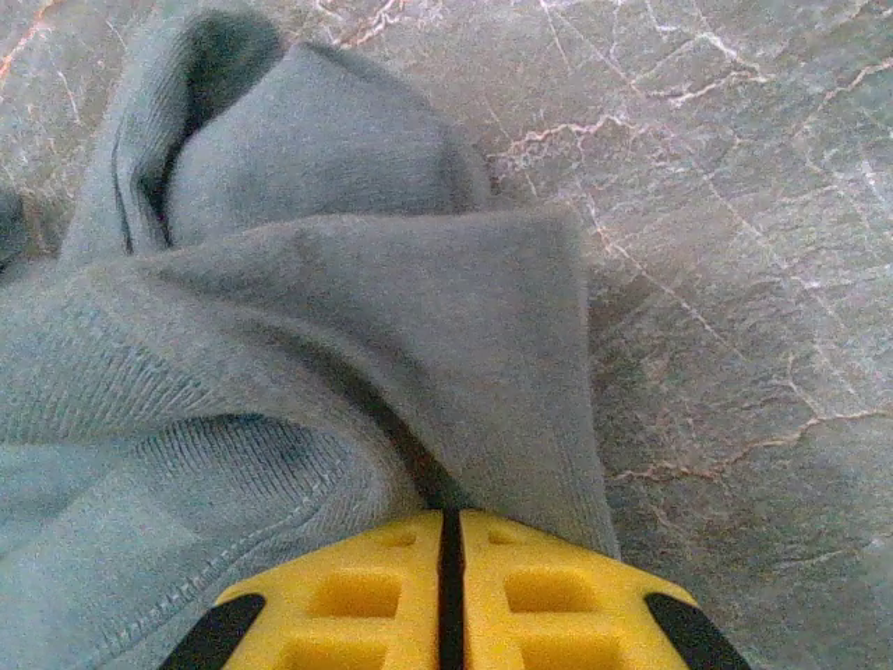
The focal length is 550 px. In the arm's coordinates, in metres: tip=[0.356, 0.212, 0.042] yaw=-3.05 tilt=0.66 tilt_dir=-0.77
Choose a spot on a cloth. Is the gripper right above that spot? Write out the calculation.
Cloth: pixel (299, 342)
Going straight down, the gripper lands at: (504, 501)
Offset right in the picture ≈ -0.023 m
Offset up in the picture ≈ 0.033 m
Picture right, in the arm's axes = (cos(yaw), sin(yaw)) = (cos(-3.05), sin(-3.05)) = (-0.996, -0.091)
Picture up, in the arm's axes = (-sin(yaw), cos(yaw)) = (0.091, -0.996)
Move = offset right × picture right + offset up × picture up = -0.023 × (-0.996, -0.091) + 0.033 × (0.091, -0.996) = (0.026, -0.031) m
New position = tip + move = (0.356, 0.212) + (0.026, -0.031) = (0.382, 0.181) m
Length of the move = √(0.026² + (-0.031)²) = 0.040 m
Lined up (within 0.02 m)? 0.040 ≥ 0.02, so no
